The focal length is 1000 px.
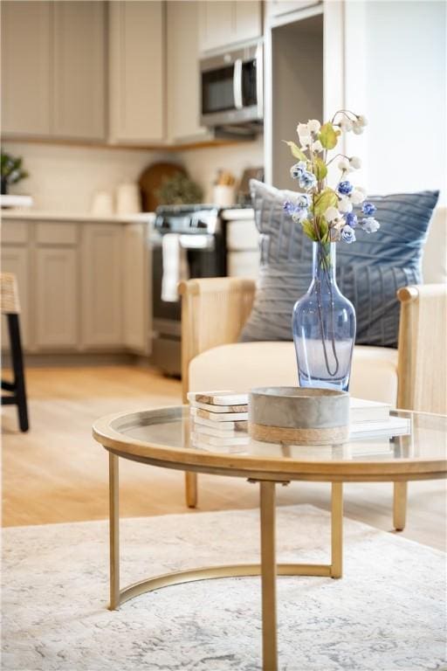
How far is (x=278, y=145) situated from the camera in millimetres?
5055

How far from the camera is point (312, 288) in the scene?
192 cm

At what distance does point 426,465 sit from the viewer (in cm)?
134

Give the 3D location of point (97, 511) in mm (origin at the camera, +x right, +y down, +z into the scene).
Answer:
(-330, 460, 2613)

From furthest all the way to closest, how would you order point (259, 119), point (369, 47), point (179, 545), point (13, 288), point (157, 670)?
point (259, 119) > point (369, 47) > point (13, 288) > point (179, 545) > point (157, 670)

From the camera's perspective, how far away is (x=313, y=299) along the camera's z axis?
1.92 metres

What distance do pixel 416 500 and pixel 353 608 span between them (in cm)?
99

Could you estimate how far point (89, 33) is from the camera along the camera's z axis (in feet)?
21.4

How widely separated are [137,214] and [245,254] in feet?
4.21

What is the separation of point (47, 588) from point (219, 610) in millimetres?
360

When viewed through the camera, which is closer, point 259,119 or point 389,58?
point 389,58

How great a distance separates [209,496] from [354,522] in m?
0.48

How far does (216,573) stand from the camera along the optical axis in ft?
6.59

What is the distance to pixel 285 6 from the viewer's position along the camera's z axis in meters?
4.84

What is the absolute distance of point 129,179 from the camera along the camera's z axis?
6961mm

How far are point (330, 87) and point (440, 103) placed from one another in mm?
511

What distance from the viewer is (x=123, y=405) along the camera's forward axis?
4.48 meters

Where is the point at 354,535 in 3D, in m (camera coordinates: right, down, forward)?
(0.31, 0.47, 2.35)

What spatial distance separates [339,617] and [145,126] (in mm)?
5144

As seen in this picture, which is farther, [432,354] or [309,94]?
[309,94]

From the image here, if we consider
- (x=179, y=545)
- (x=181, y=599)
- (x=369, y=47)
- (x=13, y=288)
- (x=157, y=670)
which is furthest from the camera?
(x=369, y=47)

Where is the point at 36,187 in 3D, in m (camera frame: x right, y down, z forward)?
(-1.26, -0.99, 6.71)

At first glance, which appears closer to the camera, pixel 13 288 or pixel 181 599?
pixel 181 599
